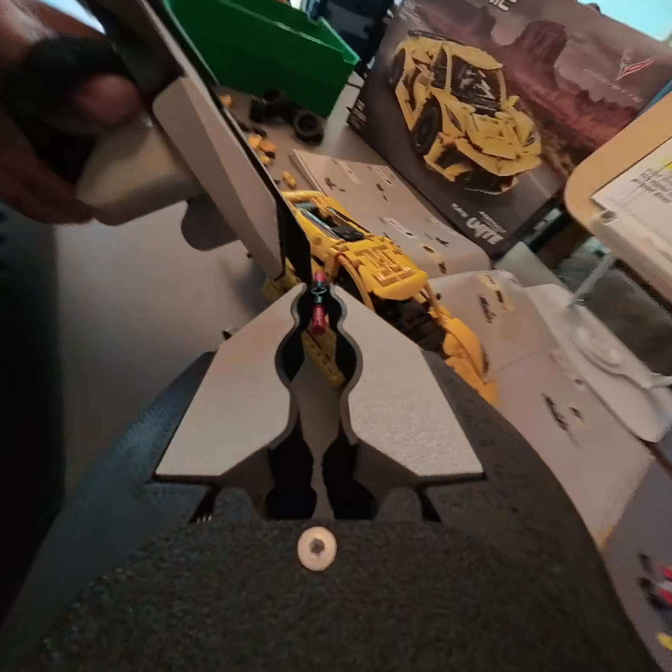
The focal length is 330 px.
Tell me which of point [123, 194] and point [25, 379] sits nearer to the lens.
Point [123, 194] is in front.
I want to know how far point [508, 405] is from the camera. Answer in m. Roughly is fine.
Around 0.32 metres.
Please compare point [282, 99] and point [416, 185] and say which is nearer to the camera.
Looks like point [282, 99].
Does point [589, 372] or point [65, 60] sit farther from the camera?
I think point [589, 372].
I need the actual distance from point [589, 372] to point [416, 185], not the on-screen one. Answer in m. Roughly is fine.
The distance is about 0.37 metres.
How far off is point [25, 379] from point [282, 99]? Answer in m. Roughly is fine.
Straight line: 0.49 metres.
